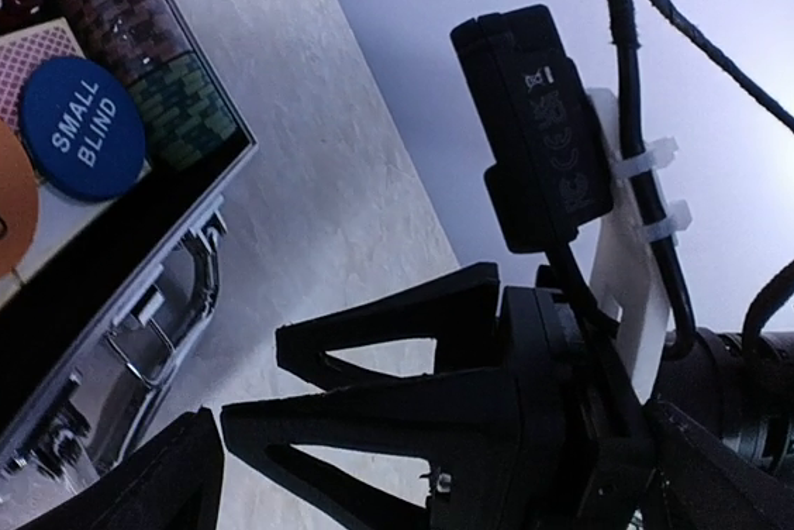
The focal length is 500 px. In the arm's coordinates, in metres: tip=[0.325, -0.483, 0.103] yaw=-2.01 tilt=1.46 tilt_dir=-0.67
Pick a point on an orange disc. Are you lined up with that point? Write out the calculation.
Orange disc: at (0, 183)
Where the gripper would land if it went straight down: (422, 441)
Error right in the image ≈ -0.085 m
Error up in the image ≈ 0.033 m
Image right, in the arm's axes = (cos(yaw), sin(yaw)) = (cos(-2.01), sin(-2.01)) = (-0.425, -0.905)
Image up, in the arm's axes = (-sin(yaw), cos(yaw)) = (0.905, -0.425)
Move = error right * image right + error up * image up = -0.085 * (-0.425, -0.905) + 0.033 * (0.905, -0.425) = (0.066, 0.063) m
New position = tip + move = (0.325, -0.483) + (0.066, 0.063) = (0.391, -0.420) m
Distance to move = sqrt(0.066^2 + 0.063^2) = 0.091 m
Lined up (within 0.02 m)? 0.091 >= 0.02, so no
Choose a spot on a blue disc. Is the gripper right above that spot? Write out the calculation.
Blue disc: at (82, 127)
Where the gripper would land if it went straight down: (422, 441)
Error right in the image ≈ -0.077 m
Error up in the image ≈ 0.065 m
Image right, in the arm's axes = (cos(yaw), sin(yaw)) = (cos(-2.01), sin(-2.01)) = (-0.425, -0.905)
Image up, in the arm's axes = (-sin(yaw), cos(yaw)) = (0.905, -0.425)
Move = error right * image right + error up * image up = -0.077 * (-0.425, -0.905) + 0.065 * (0.905, -0.425) = (0.092, 0.042) m
New position = tip + move = (0.325, -0.483) + (0.092, 0.042) = (0.417, -0.441) m
Distance to move = sqrt(0.092^2 + 0.042^2) = 0.101 m
Lined up (within 0.02 m)? 0.101 >= 0.02, so no
